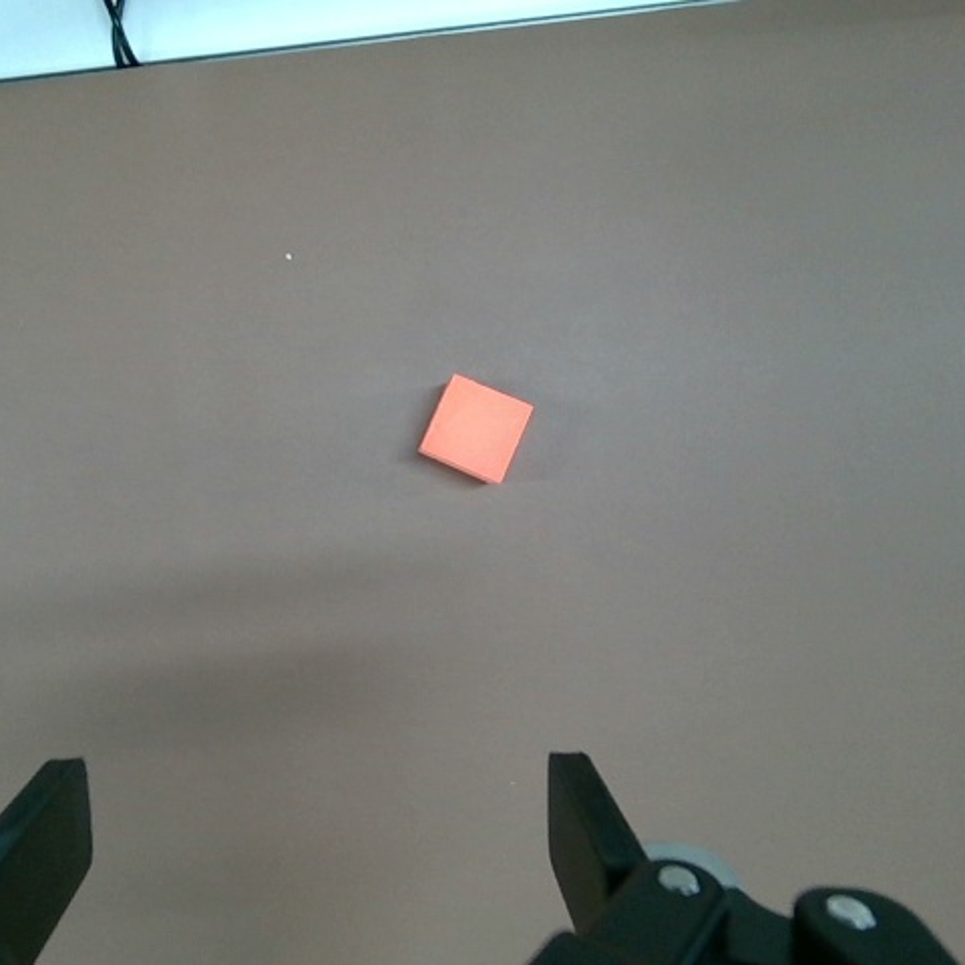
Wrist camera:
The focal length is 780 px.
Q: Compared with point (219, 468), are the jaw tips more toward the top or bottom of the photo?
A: Bottom
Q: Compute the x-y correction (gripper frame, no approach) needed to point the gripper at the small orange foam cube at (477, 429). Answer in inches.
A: Right 3.6 in; up 2.1 in
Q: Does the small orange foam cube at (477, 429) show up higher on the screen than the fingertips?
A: Yes
